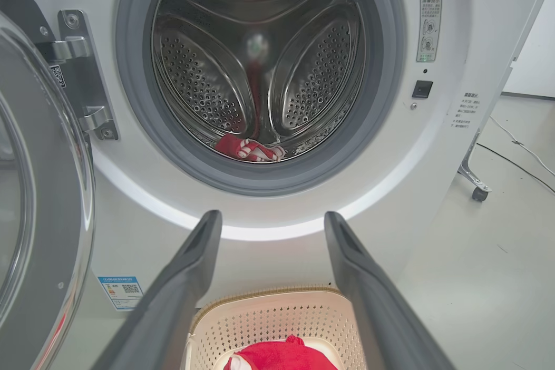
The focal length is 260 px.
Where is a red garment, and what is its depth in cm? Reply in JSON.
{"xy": [285, 355], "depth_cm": 39.6}
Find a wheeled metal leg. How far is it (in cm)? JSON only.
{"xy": [480, 193], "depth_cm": 92.4}
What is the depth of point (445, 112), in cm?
31.2
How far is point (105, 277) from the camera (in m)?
0.422
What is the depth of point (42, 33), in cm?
20.4
